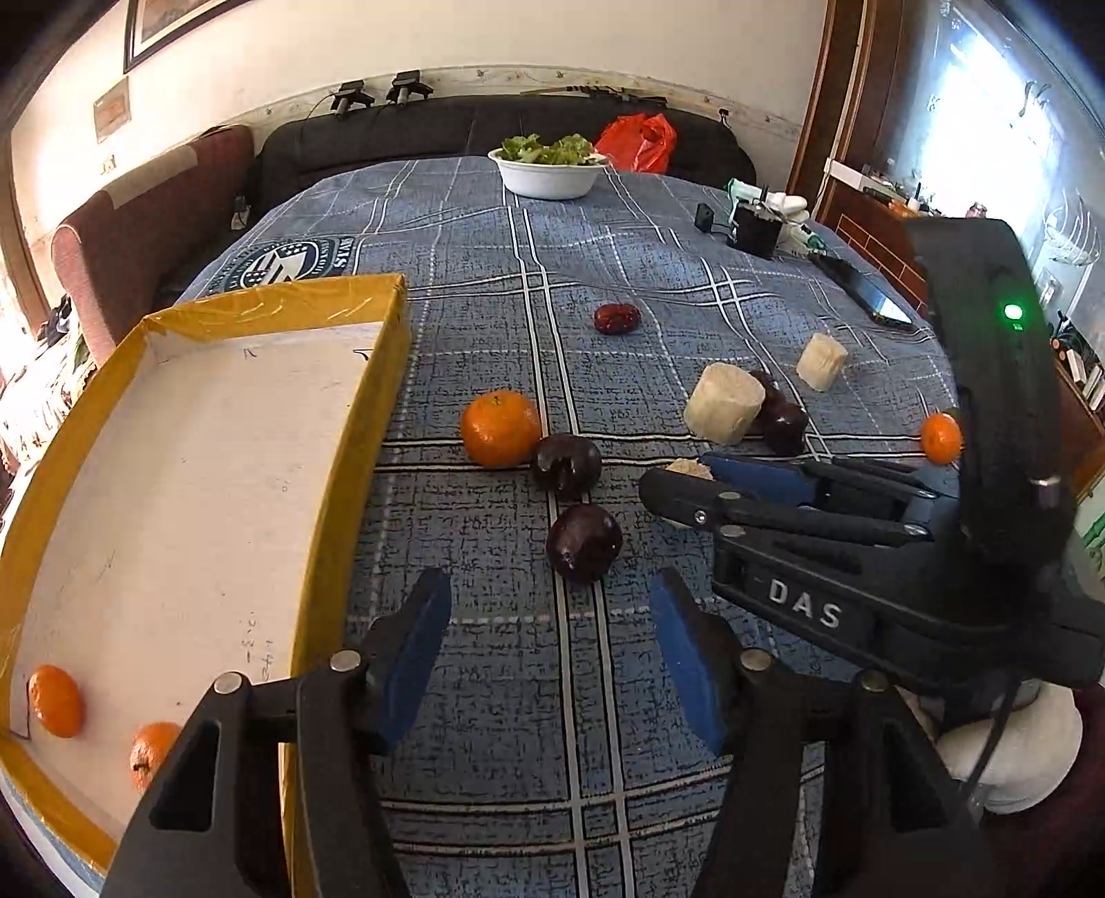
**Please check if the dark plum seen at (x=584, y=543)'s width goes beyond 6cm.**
no

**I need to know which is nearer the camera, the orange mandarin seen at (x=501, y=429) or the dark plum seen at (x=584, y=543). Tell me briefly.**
Going with the dark plum.

